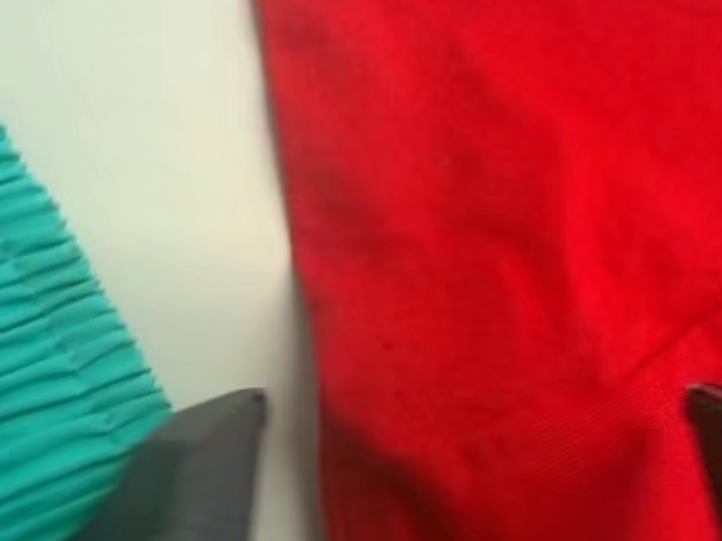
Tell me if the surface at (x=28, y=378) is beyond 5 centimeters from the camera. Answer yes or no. yes
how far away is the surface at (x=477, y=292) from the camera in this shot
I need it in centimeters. approximately 11.4 centimeters
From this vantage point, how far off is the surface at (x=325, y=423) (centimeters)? approximately 10.2 centimeters
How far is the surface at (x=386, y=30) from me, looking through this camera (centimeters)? approximately 12.7 centimeters
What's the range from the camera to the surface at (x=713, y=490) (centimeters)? approximately 9.0 centimeters
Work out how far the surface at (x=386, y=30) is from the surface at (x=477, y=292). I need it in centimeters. approximately 4.5 centimeters
